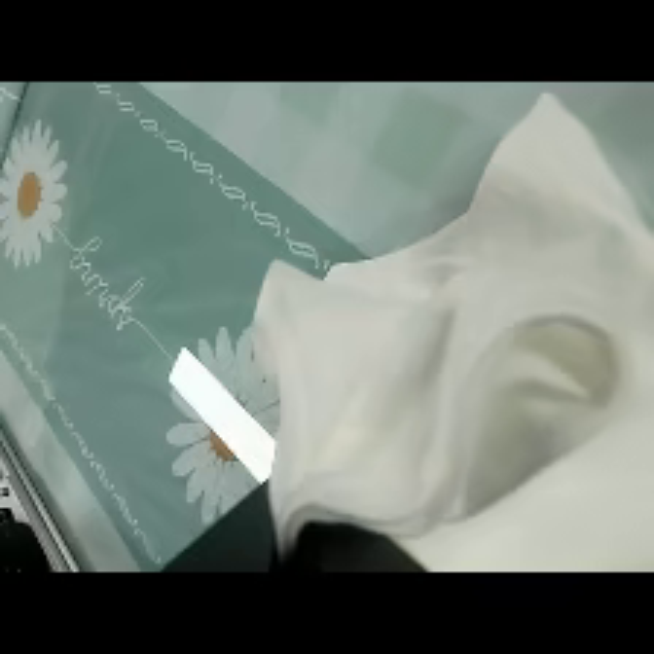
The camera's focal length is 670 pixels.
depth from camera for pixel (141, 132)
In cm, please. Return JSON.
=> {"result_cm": 48.7}
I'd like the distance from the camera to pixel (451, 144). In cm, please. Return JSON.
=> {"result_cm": 31.1}
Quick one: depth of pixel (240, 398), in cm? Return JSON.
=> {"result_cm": 41.4}
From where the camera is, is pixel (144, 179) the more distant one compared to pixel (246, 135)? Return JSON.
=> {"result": true}
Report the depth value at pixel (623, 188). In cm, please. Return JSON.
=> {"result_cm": 26.4}
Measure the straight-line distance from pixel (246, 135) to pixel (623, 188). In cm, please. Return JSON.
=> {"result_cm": 22.2}
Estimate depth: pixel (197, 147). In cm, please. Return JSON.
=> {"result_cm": 44.3}
